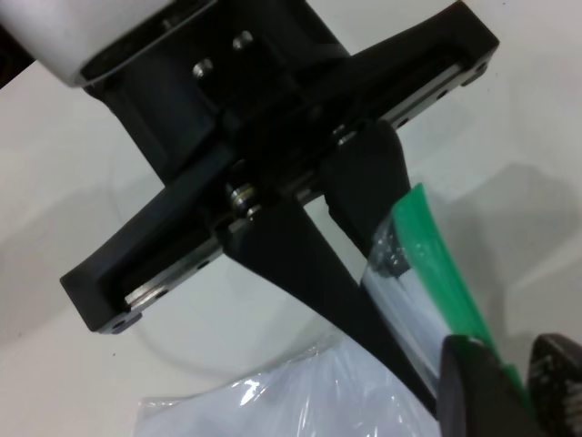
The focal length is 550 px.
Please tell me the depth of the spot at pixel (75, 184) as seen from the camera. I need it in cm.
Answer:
About 45.2 centimeters from the camera.
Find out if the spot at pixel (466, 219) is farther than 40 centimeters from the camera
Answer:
nope
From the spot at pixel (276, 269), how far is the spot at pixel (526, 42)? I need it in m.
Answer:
Somewhere around 0.239 meters.
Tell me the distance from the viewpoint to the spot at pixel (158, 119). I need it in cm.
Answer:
Maybe 13.3 centimeters.
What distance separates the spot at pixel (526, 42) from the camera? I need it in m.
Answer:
Around 0.300 meters.
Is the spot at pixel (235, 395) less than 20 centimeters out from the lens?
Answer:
nope
